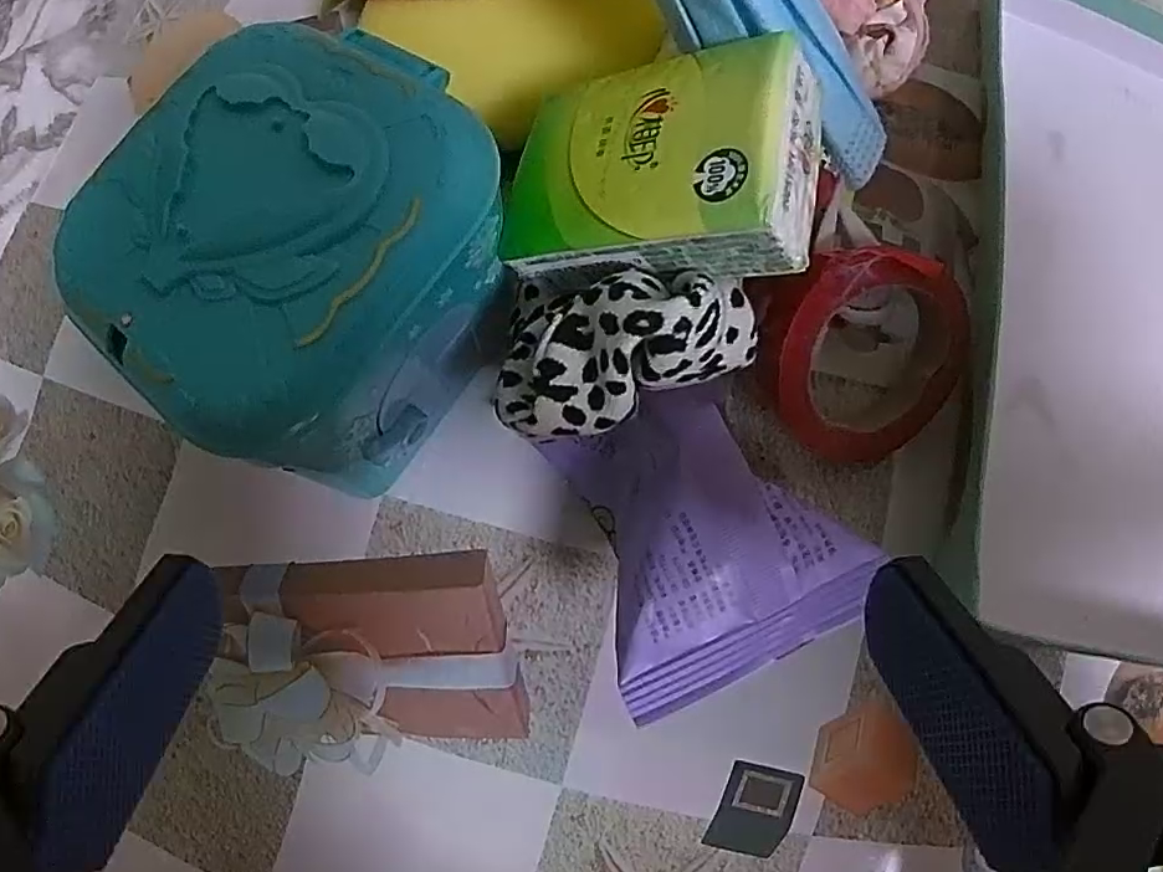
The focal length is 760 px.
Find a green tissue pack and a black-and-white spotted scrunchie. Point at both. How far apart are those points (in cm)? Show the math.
Green tissue pack: at (667, 163), depth ≈ 13.9 cm
Black-and-white spotted scrunchie: at (624, 349), depth ≈ 13.1 cm
Gap in the image plane ≈ 3.6 cm
Depth gap = 13.9 − 13.1 = 0.8 cm
Straight-line distance = √(gap in the image plane² + depth gap²) = √(3.6² + 0.8²) = 3.7 cm
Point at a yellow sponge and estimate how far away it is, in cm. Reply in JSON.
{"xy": [518, 32], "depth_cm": 21.2}
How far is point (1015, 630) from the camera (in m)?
0.160
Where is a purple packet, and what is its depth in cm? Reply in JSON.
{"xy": [729, 548], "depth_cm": 14.6}
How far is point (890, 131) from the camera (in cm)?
22.5
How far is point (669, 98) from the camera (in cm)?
14.5
